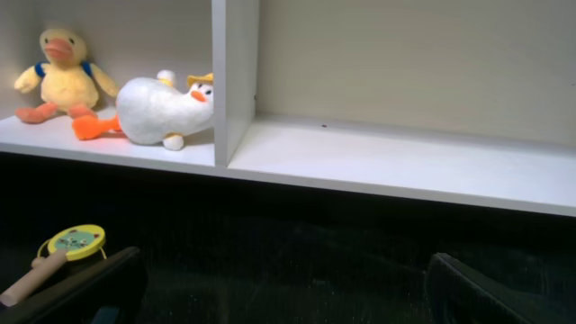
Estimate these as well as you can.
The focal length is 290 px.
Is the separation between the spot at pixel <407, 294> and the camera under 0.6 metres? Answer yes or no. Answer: Yes
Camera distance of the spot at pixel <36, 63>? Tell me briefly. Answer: Close to 0.412 metres.
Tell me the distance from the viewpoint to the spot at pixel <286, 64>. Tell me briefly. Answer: 0.452 metres or so.
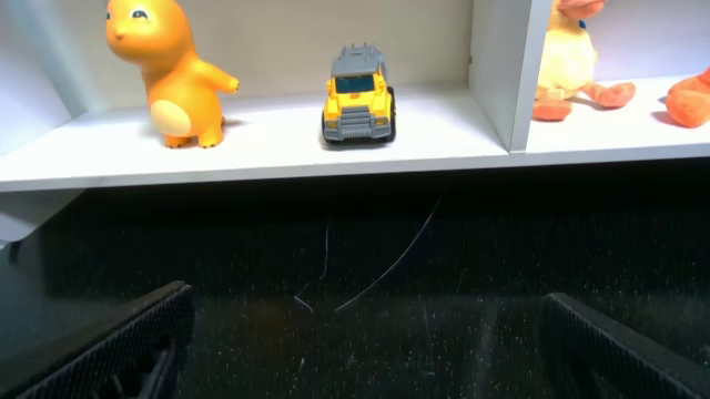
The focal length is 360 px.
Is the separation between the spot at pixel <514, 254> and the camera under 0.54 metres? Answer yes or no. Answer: Yes
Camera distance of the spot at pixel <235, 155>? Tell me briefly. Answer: Close to 0.337 metres.
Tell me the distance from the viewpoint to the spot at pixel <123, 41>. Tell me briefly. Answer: 0.280 metres or so.
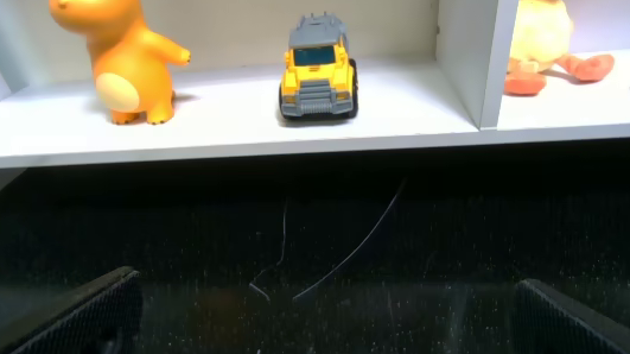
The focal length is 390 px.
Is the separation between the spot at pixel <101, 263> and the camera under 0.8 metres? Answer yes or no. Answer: Yes
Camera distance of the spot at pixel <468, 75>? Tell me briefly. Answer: Close to 0.313 metres.
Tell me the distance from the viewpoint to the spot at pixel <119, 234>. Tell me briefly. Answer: 0.371 metres or so.
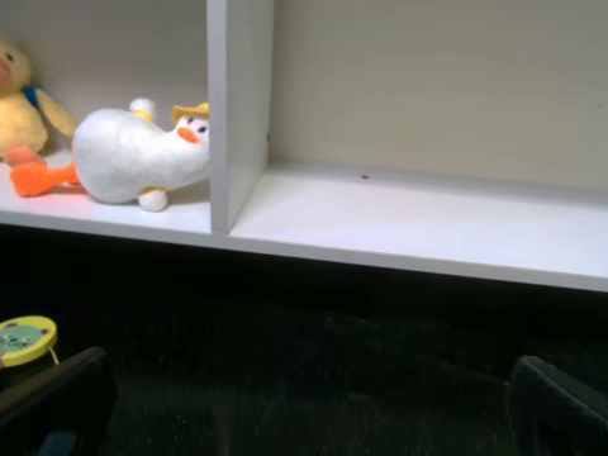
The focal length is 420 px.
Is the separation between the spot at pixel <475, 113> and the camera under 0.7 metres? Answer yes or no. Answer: Yes
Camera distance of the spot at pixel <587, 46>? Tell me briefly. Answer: Close to 0.411 metres.
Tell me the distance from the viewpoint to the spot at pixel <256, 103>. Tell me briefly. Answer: 0.373 metres or so.
